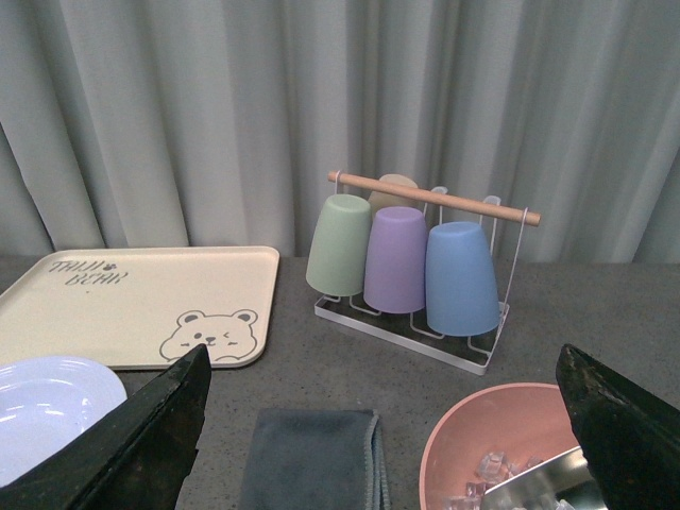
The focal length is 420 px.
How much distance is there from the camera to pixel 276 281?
0.654m

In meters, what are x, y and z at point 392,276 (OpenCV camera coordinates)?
(0.058, 0.018, 0.470)

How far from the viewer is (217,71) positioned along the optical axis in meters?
0.568

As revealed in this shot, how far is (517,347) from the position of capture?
52.4 cm

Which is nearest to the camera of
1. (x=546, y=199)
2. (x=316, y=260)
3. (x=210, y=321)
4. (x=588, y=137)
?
(x=316, y=260)

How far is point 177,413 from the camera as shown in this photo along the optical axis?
0.268ft

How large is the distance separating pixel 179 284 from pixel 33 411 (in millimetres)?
254

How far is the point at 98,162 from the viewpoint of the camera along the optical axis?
0.654m

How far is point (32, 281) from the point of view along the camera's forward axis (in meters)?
0.656

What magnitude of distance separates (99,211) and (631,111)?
852mm

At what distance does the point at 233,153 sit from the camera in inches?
24.65

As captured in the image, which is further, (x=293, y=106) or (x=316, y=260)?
(x=293, y=106)

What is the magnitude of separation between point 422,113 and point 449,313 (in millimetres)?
317

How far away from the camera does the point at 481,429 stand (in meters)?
0.336

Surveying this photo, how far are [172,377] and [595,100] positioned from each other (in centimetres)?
68.7

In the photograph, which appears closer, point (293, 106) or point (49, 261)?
point (293, 106)

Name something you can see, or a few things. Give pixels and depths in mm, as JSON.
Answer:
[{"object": "pink bowl", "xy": [499, 426], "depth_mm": 341}]

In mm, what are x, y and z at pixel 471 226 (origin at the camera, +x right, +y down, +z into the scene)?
(134, -34, 433)
